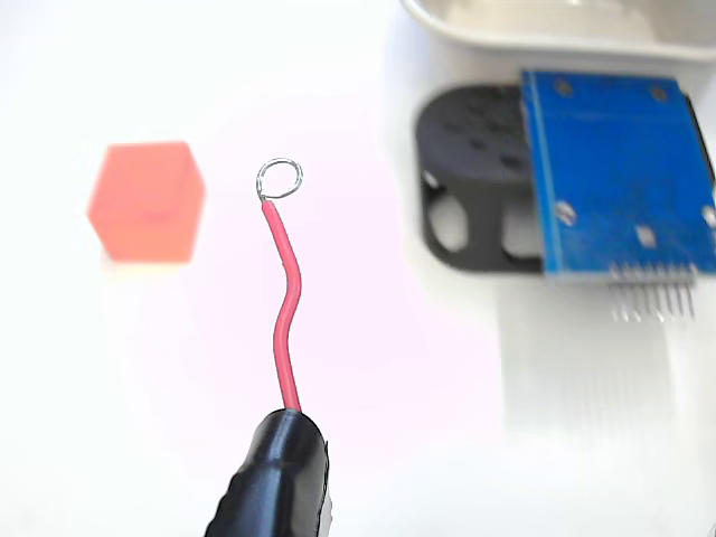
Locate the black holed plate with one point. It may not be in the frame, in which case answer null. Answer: (471, 189)
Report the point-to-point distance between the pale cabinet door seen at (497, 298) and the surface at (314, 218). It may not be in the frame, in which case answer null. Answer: null
